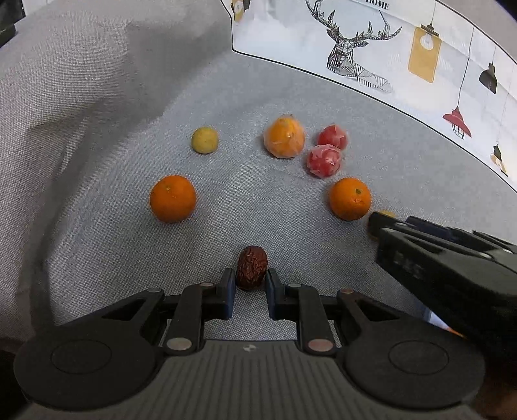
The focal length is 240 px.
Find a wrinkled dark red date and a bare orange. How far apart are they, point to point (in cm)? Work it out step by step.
Wrinkled dark red date: pixel (251, 271), depth ≈ 15.2 cm
Bare orange: pixel (172, 203), depth ≈ 17.8 cm
Difference in the image plane ≈ 7.6 cm
Depth difference = 17.8 − 15.2 = 2.6 cm
Distance = √(difference in the image plane² + depth difference²) = √(7.6² + 2.6²) = 8.0 cm
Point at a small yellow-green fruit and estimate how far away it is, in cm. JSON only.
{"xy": [204, 139], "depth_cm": 21.7}
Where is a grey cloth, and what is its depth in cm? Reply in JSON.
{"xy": [96, 129], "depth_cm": 16.4}
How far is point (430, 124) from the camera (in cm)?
30.6
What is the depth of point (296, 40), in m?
0.351
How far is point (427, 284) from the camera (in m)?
0.081
